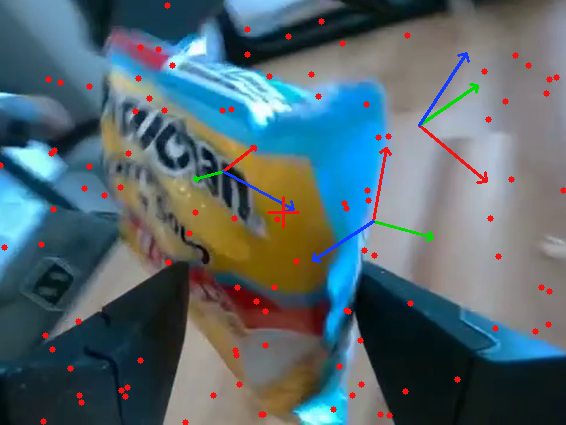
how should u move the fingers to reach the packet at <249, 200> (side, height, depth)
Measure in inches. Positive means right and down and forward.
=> (-0.3, -1.2, -0.8)
